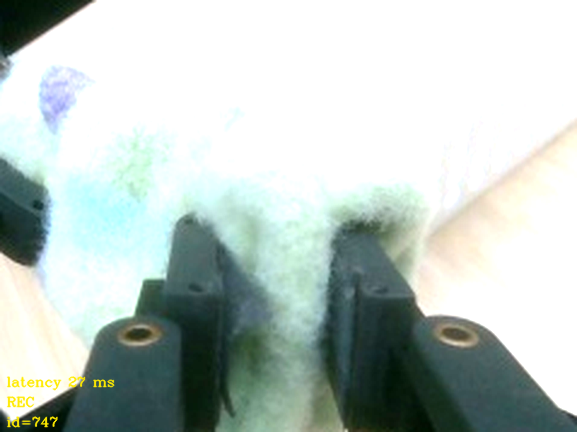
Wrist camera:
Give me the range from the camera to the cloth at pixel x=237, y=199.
Estimated at 8.4 cm.
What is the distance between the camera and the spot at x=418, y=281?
Somewhere near 25.6 cm.
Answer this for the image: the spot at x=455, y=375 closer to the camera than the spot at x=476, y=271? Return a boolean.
True
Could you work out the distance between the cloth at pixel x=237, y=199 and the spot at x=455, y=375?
I get 4.0 cm.
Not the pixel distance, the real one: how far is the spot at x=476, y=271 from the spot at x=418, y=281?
About 2.6 cm, straight-line.
